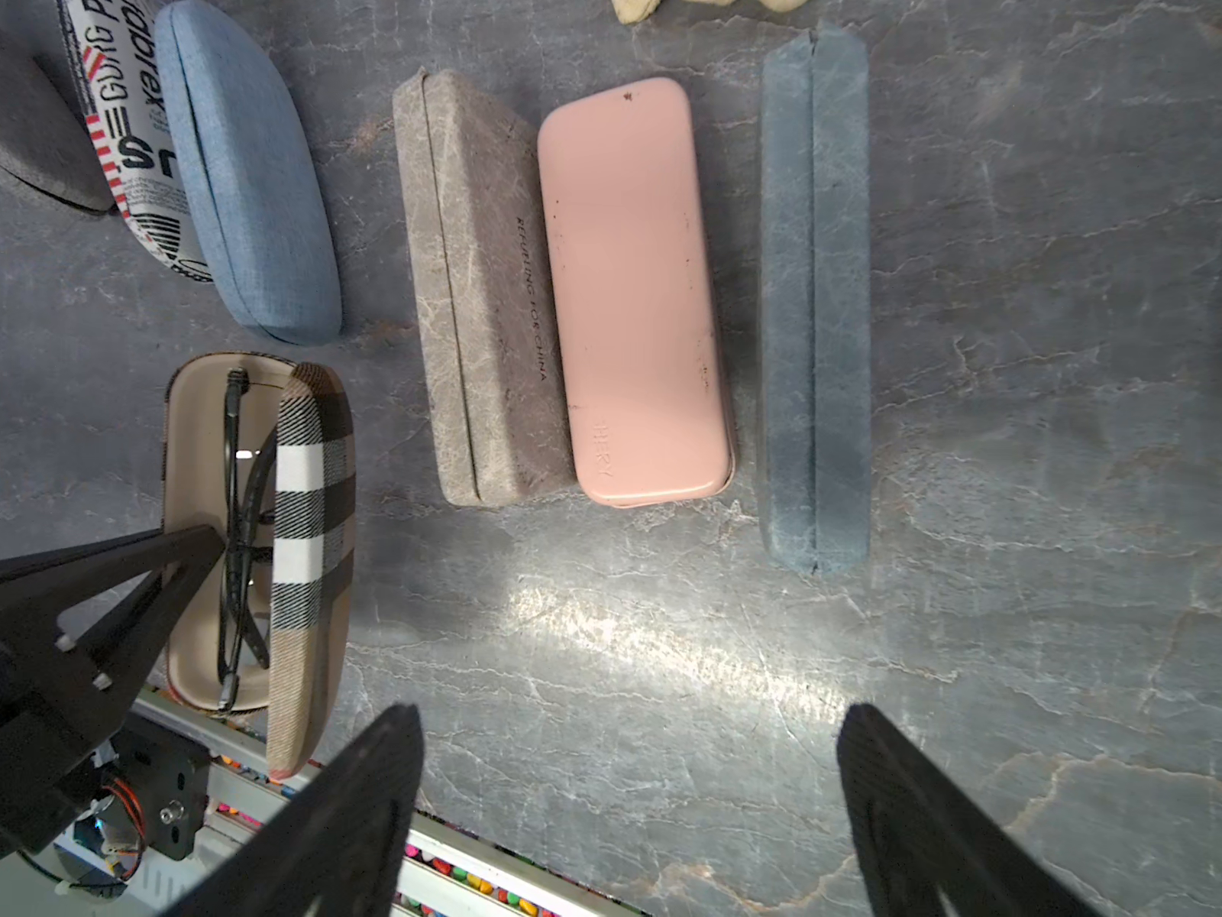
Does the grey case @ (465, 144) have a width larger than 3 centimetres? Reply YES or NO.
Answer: YES
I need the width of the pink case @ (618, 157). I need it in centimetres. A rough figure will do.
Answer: 7 centimetres
